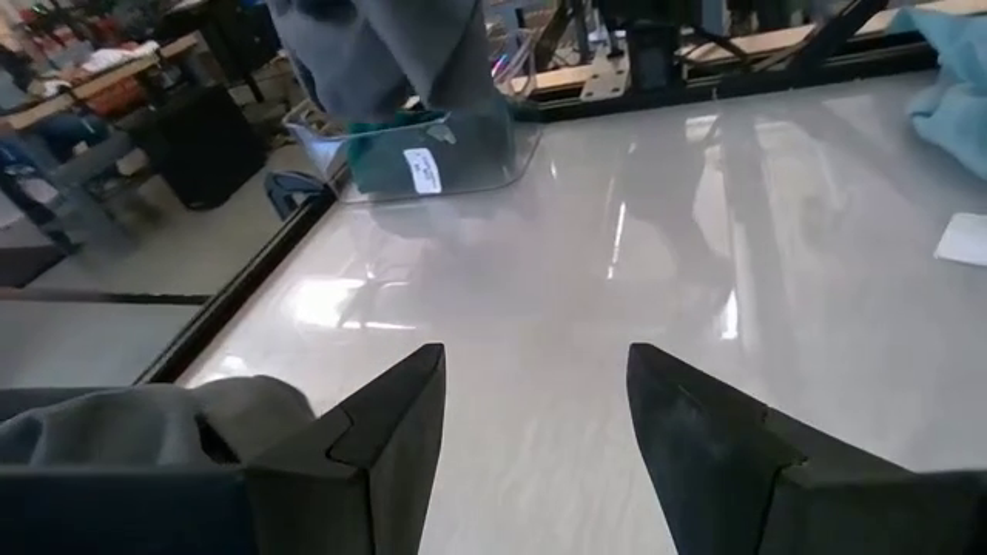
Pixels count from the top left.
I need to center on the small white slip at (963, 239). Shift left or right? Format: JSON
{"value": "right"}

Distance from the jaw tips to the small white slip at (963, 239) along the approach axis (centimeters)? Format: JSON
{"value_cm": 19.8}

